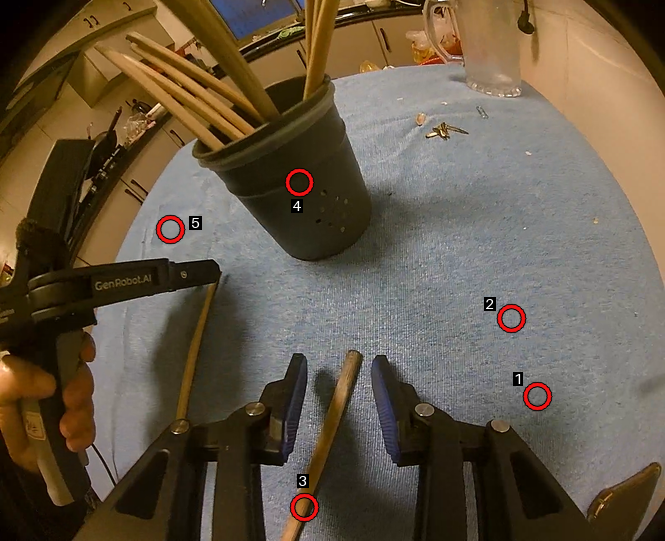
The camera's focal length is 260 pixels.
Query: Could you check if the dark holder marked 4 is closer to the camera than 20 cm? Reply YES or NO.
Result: YES
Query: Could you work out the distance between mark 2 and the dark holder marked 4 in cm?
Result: 13.1 cm
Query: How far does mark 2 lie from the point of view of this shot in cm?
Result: 11.5 cm
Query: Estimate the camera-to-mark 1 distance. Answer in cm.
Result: 9.3 cm
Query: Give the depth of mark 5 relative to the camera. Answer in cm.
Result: 27.4 cm
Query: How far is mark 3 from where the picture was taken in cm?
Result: 10.4 cm
